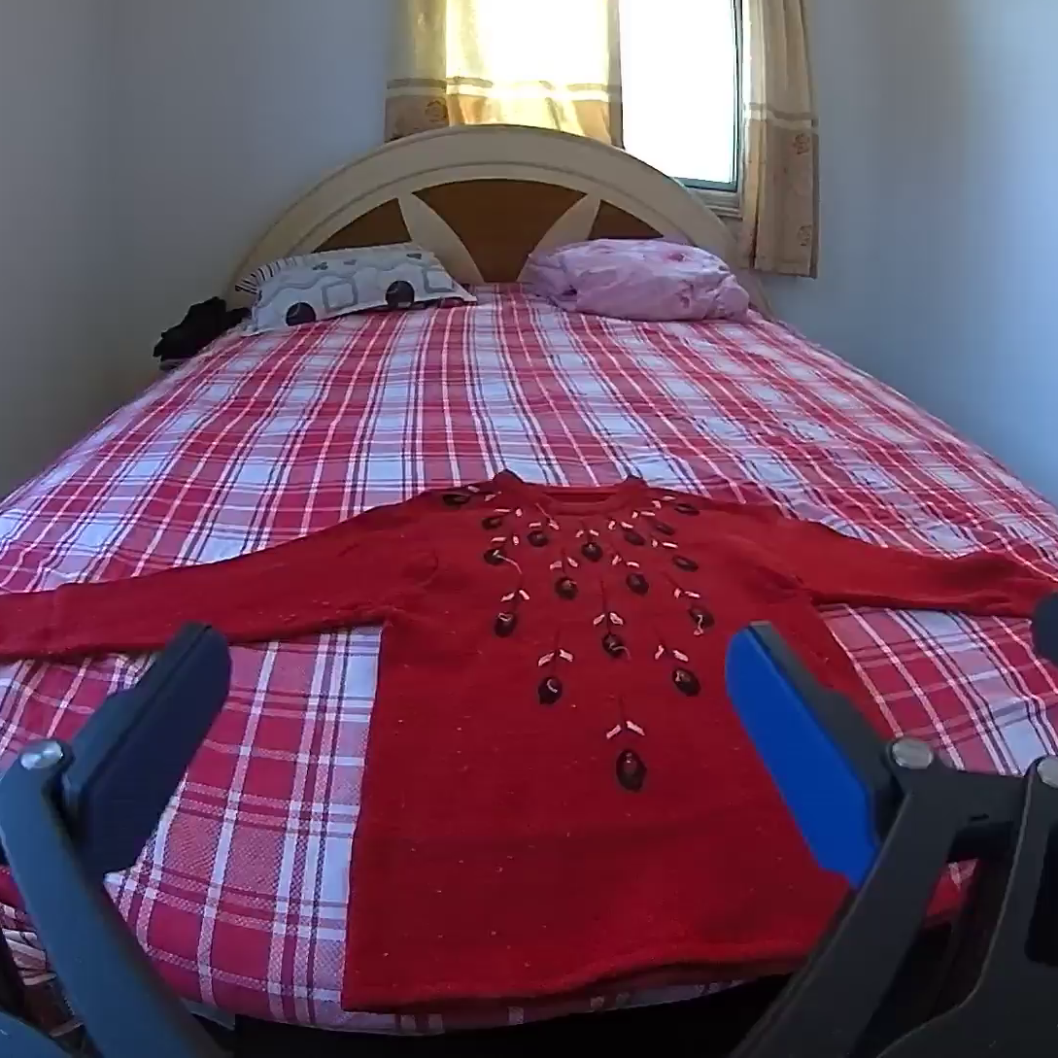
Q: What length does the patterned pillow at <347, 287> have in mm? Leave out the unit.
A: 523
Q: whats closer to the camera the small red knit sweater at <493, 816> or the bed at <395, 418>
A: small red knit sweater
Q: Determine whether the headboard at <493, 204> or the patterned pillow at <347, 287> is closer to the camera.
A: patterned pillow
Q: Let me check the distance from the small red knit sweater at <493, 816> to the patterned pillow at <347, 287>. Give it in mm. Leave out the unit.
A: 1402
